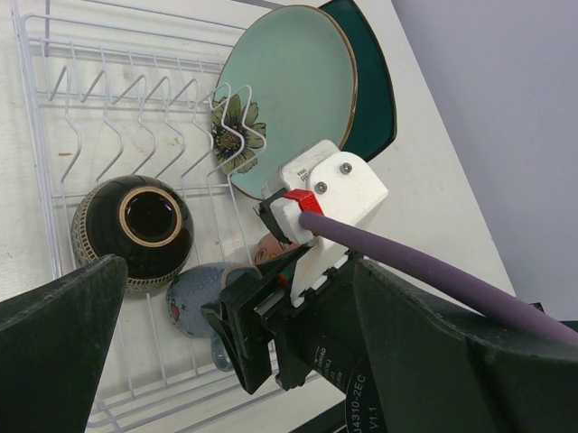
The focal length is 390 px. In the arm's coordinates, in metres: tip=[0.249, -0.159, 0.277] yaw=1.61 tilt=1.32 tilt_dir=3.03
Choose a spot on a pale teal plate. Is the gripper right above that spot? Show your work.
Pale teal plate: at (292, 58)
Spot straight below the gripper: (104, 332)
Error right in the image ≈ 0.115 m
Error up in the image ≈ 0.265 m
Image right, in the arm's axes = (cos(yaw), sin(yaw)) = (cos(1.61), sin(1.61)) = (-0.039, 0.999)
Image up, in the arm's axes = (-sin(yaw), cos(yaw)) = (-0.999, -0.039)
Move = error right × image right + error up × image up = 0.115 × (-0.039, 0.999) + 0.265 × (-0.999, -0.039) = (-0.269, 0.105) m
New position = tip + move = (0.249, -0.159) + (-0.269, 0.105) = (-0.020, -0.054) m
Distance to move = √((-0.269)² + 0.105²) = 0.289 m
Lined up (within 0.02 m)? 0.289 ≥ 0.02, so no
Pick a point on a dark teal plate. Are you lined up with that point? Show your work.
Dark teal plate: at (374, 125)
Spot straight below the gripper: (104, 332)
Error right in the image ≈ 0.184 m
Error up in the image ≈ 0.186 m
Image right, in the arm's axes = (cos(yaw), sin(yaw)) = (cos(1.61), sin(1.61)) = (-0.039, 0.999)
Image up, in the arm's axes = (-sin(yaw), cos(yaw)) = (-0.999, -0.039)
Move = error right × image right + error up × image up = 0.184 × (-0.039, 0.999) + 0.186 × (-0.999, -0.039) = (-0.193, 0.177) m
New position = tip + move = (0.249, -0.159) + (-0.193, 0.177) = (0.056, 0.018) m
Distance to move = √((-0.193)² + 0.177²) = 0.262 m
Lined up (within 0.02 m)? 0.262 ≥ 0.02, so no
